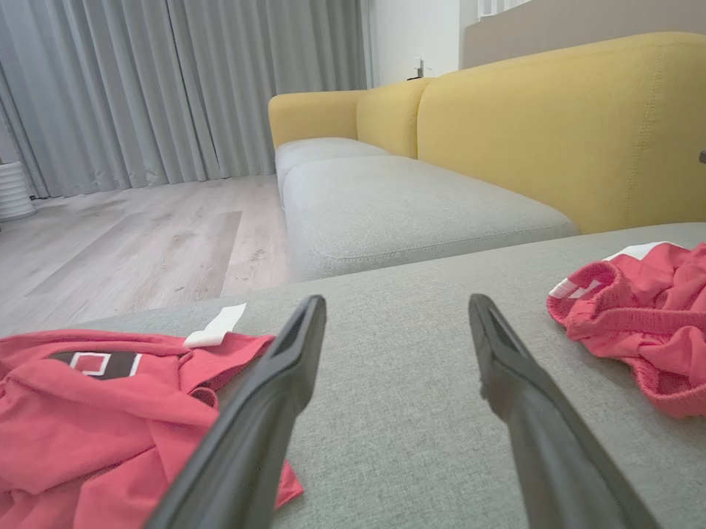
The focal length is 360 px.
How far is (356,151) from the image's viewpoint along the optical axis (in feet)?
5.667

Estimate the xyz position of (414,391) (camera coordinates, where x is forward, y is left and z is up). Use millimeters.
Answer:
(235, -42, -86)

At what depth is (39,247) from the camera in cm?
196.4

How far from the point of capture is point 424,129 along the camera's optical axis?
151.7cm

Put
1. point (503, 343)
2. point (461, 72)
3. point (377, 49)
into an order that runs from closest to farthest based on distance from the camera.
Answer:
point (503, 343)
point (461, 72)
point (377, 49)

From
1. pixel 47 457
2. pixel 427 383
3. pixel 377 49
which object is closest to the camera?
pixel 47 457

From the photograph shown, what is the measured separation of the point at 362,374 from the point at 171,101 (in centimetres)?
356.9

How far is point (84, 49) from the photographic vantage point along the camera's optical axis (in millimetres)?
2922

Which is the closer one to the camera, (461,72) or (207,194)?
(461,72)

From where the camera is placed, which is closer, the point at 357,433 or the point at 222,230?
the point at 357,433

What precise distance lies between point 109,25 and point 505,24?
3.007 metres

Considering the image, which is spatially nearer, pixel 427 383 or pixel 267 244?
pixel 427 383

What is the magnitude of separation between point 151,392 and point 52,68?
12.502 feet

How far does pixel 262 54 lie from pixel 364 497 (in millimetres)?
3627

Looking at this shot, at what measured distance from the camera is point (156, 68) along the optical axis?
3054 mm

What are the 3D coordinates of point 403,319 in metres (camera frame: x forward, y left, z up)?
(0.316, -0.046, -0.050)

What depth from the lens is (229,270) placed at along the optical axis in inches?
56.97

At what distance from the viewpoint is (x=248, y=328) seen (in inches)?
13.23

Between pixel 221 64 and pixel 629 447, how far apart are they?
366.6 centimetres

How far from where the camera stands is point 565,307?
271 mm

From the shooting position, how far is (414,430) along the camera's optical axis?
0.207 metres

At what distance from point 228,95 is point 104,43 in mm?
920

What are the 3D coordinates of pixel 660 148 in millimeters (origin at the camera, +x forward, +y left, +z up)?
(583, -555, 213)
